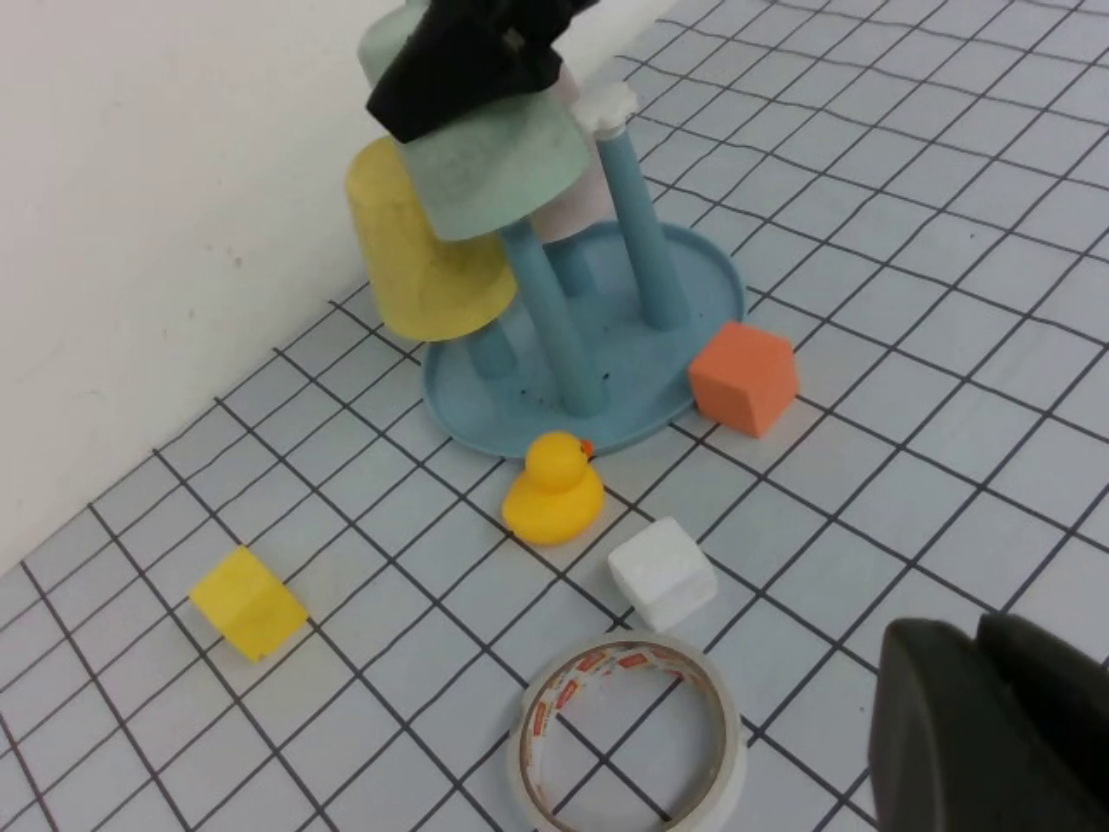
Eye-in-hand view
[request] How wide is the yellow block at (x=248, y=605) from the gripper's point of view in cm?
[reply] 4.8
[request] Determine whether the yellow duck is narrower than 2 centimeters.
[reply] no
